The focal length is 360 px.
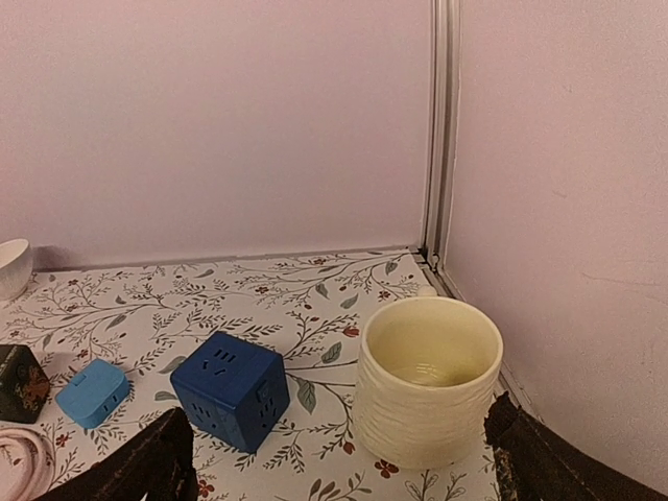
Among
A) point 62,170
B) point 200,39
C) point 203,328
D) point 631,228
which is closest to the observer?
point 631,228

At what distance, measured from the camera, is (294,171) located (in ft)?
1.537

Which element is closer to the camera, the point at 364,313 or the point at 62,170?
the point at 364,313

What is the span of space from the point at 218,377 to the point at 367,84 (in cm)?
38.1

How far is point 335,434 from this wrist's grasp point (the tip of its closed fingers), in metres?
0.169

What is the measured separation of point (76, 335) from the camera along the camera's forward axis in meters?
0.325

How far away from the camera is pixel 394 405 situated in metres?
0.186

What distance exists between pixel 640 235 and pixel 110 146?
58.7cm

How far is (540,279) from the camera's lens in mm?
292

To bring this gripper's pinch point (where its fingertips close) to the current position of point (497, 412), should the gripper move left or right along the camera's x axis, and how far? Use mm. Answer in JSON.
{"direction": "right", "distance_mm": 46}

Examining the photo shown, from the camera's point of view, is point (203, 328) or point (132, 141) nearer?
point (203, 328)

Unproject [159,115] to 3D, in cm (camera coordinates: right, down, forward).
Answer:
(-23.4, -17.7, 41.0)

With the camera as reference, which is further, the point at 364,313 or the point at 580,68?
the point at 364,313

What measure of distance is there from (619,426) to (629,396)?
0.025 m

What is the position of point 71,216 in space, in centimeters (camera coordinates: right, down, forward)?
(-41.6, -5.1, 45.3)

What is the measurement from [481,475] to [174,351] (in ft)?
0.953

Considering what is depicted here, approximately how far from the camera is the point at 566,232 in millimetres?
252

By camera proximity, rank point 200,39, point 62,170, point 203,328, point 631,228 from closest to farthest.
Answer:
point 631,228 → point 203,328 → point 200,39 → point 62,170

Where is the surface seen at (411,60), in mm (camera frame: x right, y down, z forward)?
(99, -246, 414)

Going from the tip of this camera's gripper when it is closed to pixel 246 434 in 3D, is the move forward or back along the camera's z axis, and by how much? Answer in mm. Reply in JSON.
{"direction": "forward", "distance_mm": 115}

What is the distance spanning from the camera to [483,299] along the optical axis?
399 millimetres

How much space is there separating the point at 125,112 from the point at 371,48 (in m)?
0.337

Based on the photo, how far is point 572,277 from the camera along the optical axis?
246 mm

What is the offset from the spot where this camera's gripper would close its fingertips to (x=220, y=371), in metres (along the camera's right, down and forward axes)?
(-0.078, 0.029, 0.127)

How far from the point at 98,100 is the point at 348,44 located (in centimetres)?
34.7

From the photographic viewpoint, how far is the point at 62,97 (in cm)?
37.3

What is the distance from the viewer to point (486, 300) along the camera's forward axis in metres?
0.393
